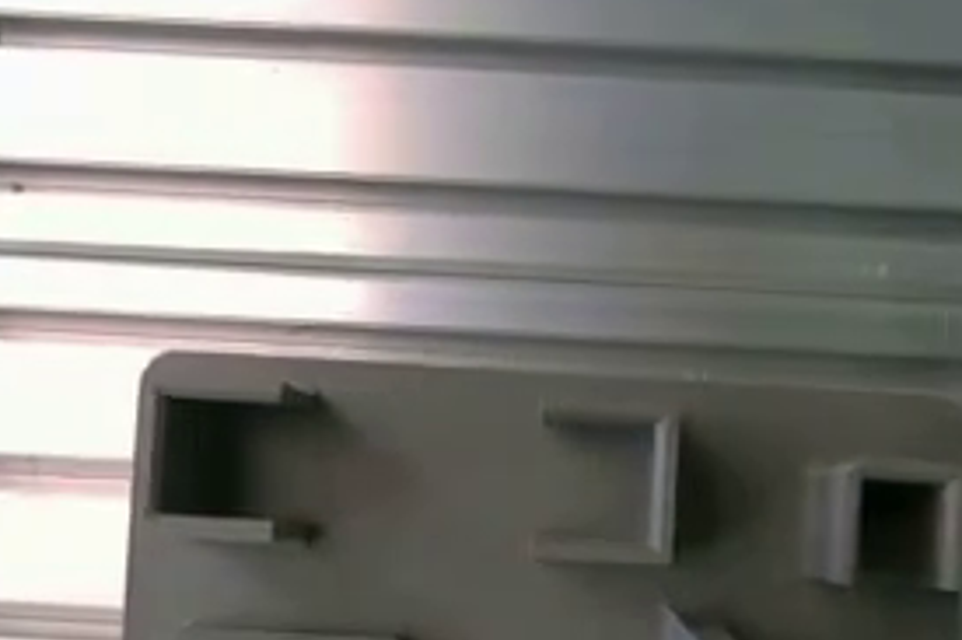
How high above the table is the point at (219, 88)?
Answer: 0.0 cm
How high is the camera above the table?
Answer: 37.2 cm
